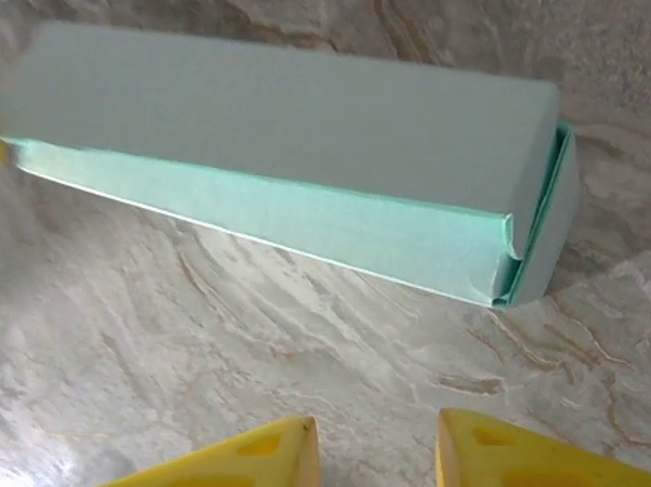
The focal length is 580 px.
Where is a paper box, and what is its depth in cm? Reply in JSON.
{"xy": [416, 175], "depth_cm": 11.7}
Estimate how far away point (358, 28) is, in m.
0.251
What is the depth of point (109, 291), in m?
0.285
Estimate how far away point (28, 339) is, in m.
0.301
